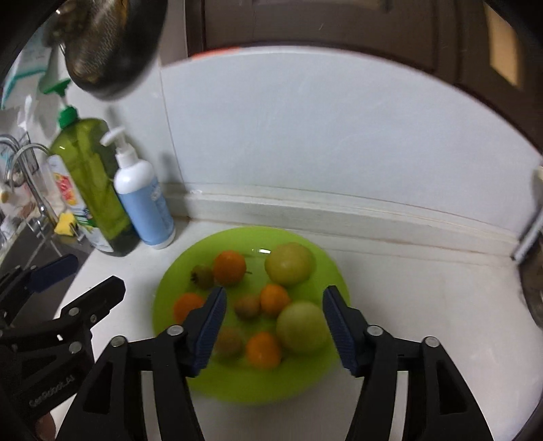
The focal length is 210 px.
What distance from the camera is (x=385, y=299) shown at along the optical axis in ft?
0.753

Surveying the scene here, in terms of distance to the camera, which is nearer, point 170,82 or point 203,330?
point 203,330

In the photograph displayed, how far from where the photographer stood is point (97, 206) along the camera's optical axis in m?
0.211

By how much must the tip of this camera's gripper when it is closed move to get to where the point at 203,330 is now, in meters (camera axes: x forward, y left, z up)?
(-0.051, 0.031, -0.005)

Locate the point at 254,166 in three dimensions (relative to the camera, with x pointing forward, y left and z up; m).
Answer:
(0.272, 0.028, 0.090)

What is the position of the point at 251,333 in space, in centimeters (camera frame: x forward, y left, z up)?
(20.1, 2.4, -10.5)

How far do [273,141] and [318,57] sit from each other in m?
0.119

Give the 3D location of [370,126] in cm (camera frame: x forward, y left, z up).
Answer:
(20.3, -11.2, 12.5)

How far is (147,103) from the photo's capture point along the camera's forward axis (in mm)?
214

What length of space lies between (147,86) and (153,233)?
0.703 feet

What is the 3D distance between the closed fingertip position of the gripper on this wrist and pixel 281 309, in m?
0.082

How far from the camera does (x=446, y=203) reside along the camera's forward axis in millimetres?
242

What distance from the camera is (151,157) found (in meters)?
0.280

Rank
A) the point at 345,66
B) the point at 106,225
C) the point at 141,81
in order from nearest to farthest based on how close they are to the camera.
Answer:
the point at 345,66 → the point at 141,81 → the point at 106,225

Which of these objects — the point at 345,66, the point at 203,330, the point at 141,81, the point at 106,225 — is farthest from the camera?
the point at 106,225

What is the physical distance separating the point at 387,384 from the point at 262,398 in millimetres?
148

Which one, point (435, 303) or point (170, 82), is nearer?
point (170, 82)

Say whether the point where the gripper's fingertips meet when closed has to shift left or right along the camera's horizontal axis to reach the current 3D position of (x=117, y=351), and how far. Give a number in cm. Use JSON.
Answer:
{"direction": "left", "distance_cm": 6.1}

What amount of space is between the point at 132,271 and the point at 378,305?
34.4cm

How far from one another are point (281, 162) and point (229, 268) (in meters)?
0.147

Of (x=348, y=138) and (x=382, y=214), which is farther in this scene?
(x=382, y=214)

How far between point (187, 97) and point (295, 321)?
0.283 metres

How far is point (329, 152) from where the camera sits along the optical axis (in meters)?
0.238

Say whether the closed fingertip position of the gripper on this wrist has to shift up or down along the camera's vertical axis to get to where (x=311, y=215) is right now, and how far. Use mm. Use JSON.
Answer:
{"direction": "up", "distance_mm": 62}

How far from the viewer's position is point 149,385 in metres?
0.151

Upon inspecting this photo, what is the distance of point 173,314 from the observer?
0.204 meters

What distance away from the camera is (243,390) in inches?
5.90
